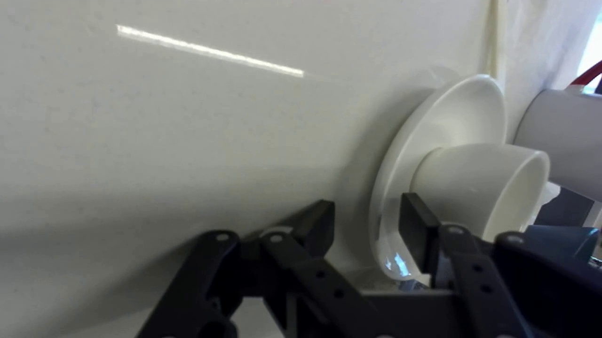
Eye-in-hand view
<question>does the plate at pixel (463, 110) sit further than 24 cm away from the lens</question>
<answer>No</answer>
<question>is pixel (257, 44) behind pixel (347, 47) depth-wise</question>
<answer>No</answer>
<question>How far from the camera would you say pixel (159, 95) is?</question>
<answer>It's 9.8 cm away.</answer>
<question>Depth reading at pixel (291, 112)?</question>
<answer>Its depth is about 12.9 cm.</answer>
